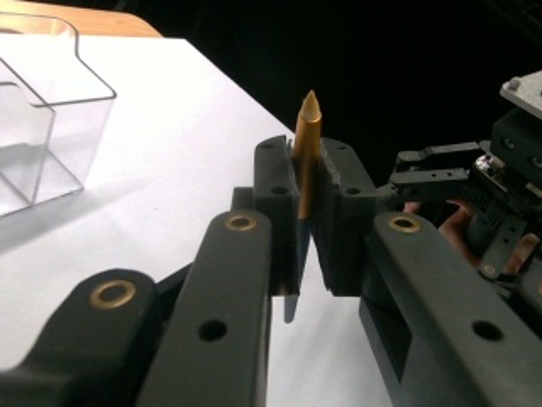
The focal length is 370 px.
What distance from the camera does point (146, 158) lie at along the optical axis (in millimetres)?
343

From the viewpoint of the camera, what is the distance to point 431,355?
0.054 meters

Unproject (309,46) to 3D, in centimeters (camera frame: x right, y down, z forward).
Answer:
(12.4, -50.8, 118.5)

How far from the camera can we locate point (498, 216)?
0.225m

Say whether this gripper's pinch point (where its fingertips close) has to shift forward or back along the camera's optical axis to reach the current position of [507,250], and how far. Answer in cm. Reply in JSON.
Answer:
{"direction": "forward", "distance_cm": 8.9}

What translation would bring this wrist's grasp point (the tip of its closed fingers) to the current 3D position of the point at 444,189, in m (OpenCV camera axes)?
(0.105, -0.005, 0.127)

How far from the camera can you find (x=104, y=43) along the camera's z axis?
1.468 ft

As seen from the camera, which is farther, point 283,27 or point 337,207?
point 283,27

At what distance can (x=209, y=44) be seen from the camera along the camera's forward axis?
1.321 m

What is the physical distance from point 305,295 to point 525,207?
0.185m

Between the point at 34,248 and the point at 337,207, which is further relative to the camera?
the point at 34,248

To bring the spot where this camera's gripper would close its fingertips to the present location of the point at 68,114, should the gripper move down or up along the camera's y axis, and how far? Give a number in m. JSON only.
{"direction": "up", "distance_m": 0.046}

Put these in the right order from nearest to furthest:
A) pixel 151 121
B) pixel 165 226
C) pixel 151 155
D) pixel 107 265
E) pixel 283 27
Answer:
pixel 107 265 < pixel 165 226 < pixel 151 155 < pixel 151 121 < pixel 283 27

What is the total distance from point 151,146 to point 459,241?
283 mm

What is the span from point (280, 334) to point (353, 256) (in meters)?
0.214

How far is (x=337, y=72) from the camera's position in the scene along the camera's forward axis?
1177 mm

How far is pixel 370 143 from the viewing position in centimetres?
121.4

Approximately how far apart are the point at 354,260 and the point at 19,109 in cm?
18.2

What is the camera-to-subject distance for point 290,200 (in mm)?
83

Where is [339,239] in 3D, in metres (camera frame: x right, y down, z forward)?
(0.016, 0.009, 0.087)

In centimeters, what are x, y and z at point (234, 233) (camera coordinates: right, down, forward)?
(-0.7, 0.6, 7.4)

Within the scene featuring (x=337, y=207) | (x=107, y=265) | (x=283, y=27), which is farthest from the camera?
(x=283, y=27)

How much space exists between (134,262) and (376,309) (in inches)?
8.45

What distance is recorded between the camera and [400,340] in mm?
74

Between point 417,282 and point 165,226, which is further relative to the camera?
point 165,226

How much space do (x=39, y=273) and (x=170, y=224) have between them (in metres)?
0.101

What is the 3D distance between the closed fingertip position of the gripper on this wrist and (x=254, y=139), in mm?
378
